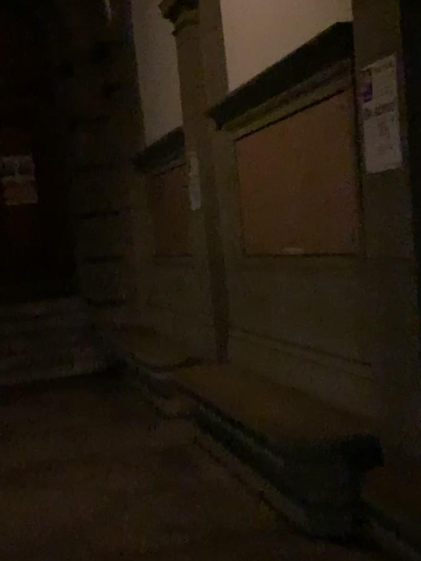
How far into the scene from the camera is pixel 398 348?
3693mm

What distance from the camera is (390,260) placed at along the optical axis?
3.69 metres

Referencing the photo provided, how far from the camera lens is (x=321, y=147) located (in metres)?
4.47

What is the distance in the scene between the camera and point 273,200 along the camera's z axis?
4966mm

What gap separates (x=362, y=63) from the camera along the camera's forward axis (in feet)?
11.5

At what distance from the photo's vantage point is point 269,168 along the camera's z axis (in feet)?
16.2

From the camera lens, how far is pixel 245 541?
389 centimetres
